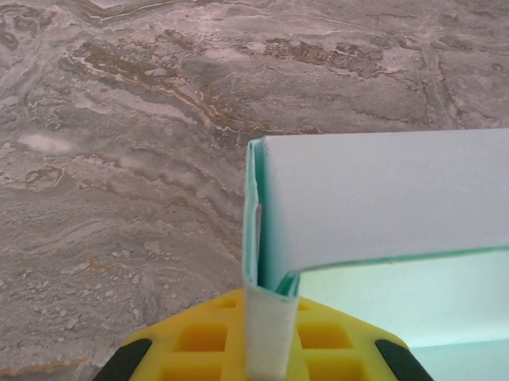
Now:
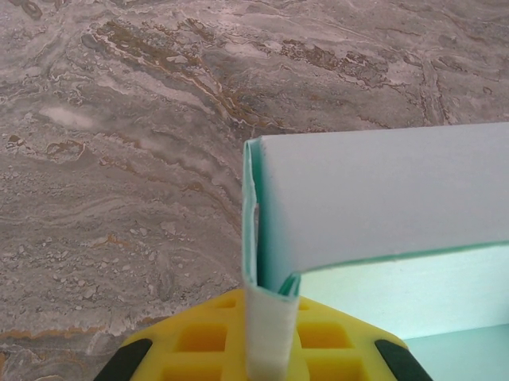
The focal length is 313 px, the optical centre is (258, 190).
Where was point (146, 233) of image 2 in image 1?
[129, 255]
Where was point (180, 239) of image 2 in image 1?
[164, 258]
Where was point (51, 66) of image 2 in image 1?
[28, 93]
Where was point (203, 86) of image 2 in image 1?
[184, 96]
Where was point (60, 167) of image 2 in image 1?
[39, 194]
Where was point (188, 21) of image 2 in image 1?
[165, 32]
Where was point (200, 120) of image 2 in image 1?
[182, 132]
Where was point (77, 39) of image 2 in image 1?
[54, 63]
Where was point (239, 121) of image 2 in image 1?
[223, 129]
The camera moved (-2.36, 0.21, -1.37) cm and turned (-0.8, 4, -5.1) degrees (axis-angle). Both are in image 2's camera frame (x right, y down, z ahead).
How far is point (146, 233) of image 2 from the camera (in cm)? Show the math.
Same point in image 1: (129, 255)
Lens distortion: small
Without the rotation = (129, 255) rotated by (0.8, -4, 5.1) degrees = (98, 239)
Parallax in x = 98 - 146 = -48 px
Pixels from centre = 98 - 258 = -160 px
Depth = (focal length * move right - pixels from centre * move ahead) / parallax = (313 * (-2.36) - (-160) * (-1.37)) / (-48) = (-738.68 - 219.2) / (-48) = -957.88 / (-48) = 20.0 cm
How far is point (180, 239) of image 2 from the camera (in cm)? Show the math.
Same point in image 1: (164, 258)
Lens distortion: small
Without the rotation = (164, 258) rotated by (0.8, -4, 5.1) degrees = (134, 245)
Parallax in x = 134 - 180 = -46 px
Pixels from centre = 134 - 258 = -124 px
Depth = (focal length * move right - pixels from centre * move ahead) / parallax = (313 * (-2.36) - (-124) * (-1.37)) / (-46) = (-738.68 - 169.88) / (-46) = -908.56 / (-46) = 19.8 cm
